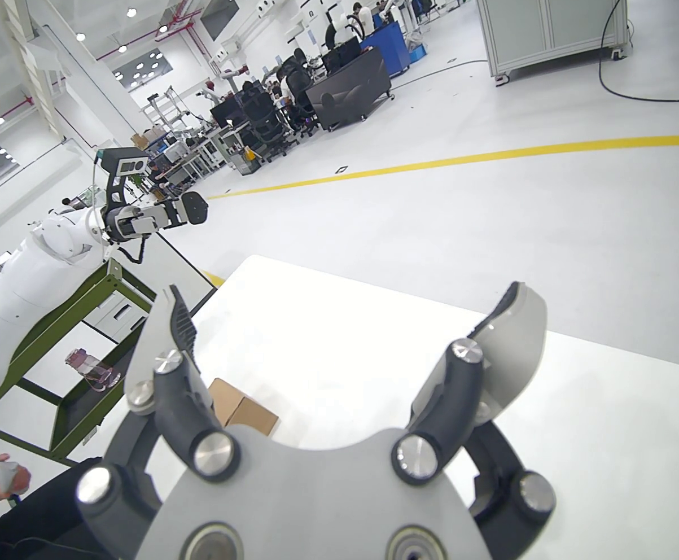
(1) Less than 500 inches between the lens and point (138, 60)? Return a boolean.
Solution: true
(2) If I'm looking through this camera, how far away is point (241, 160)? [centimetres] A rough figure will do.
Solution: 379 centimetres
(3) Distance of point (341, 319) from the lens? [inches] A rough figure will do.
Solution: 19 inches
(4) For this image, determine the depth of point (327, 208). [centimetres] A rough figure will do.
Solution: 220 centimetres
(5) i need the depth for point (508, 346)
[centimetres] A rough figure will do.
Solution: 8 centimetres
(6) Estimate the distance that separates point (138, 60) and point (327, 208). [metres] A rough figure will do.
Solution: 7.15 metres
